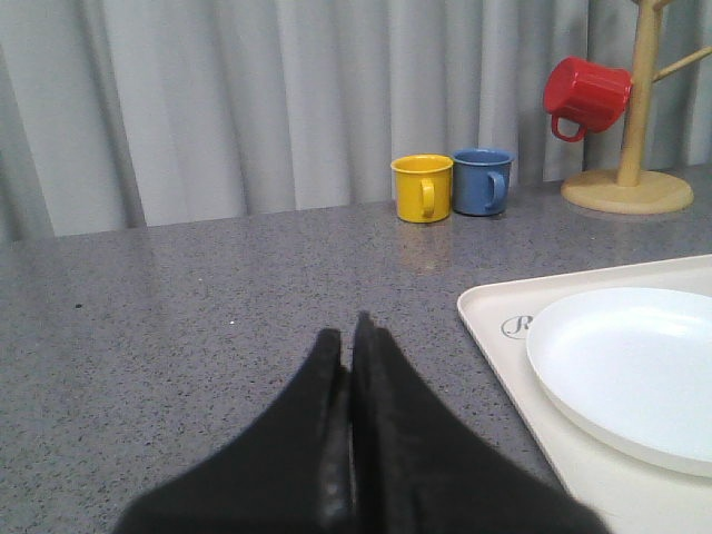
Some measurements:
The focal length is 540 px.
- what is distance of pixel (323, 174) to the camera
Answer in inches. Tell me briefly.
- Pixel (323, 174) has a depth from the camera of 29.2 inches.
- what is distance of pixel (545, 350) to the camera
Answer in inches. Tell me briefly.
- Pixel (545, 350) has a depth from the camera of 15.7 inches.
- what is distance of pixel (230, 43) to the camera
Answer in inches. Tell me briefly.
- Pixel (230, 43) has a depth from the camera of 26.6 inches.
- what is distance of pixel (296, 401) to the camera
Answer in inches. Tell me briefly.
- Pixel (296, 401) has a depth from the camera of 3.4 inches.
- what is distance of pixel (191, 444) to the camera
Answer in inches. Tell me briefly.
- Pixel (191, 444) has a depth from the camera of 13.7 inches.
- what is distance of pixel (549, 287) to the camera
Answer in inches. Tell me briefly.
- Pixel (549, 287) has a depth from the camera of 19.3 inches.
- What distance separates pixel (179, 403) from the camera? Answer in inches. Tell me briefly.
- Pixel (179, 403) has a depth from the camera of 15.2 inches.
